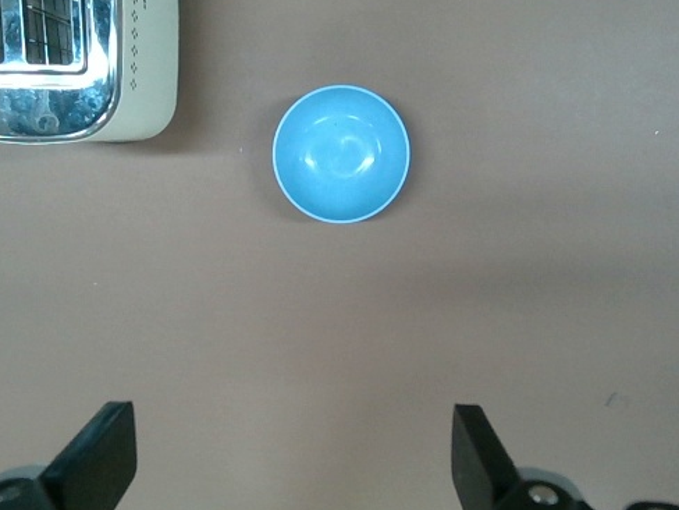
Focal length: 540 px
> Tapping the toaster at (46, 11) on its right edge sends it which way, away from the centre or toward the centre of the image?
away from the centre
> To centre the toaster at (46, 11) in the next shot, should the wrist yaw left or right?
left
